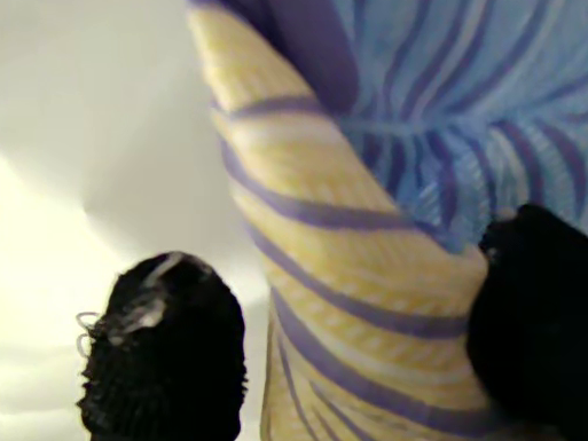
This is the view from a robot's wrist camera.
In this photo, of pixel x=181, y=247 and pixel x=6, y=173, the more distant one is pixel x=181, y=247.
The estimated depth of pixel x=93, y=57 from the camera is 0.57 m.
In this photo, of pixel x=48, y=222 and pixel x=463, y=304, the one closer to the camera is pixel x=463, y=304.
